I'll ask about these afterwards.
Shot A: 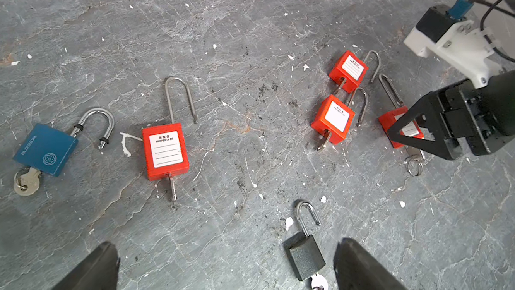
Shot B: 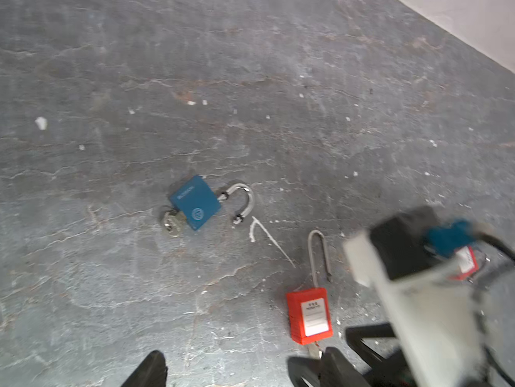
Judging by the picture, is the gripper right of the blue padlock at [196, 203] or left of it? right
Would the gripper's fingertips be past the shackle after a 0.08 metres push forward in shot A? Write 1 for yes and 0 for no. 0
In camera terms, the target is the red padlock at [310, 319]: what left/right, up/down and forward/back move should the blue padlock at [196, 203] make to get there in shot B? right: 0.109 metres; down: 0.106 metres; forward: 0.018 metres
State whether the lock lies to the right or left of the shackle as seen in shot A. right
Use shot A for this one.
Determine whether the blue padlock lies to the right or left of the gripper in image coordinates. left
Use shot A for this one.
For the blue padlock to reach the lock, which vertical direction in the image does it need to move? down
